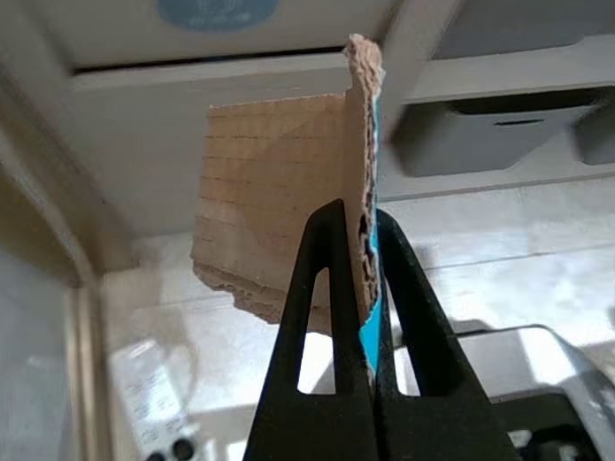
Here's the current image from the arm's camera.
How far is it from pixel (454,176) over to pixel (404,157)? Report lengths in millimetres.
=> 121 mm
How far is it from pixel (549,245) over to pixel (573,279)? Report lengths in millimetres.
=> 82 mm
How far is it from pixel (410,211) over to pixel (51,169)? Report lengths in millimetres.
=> 712 mm
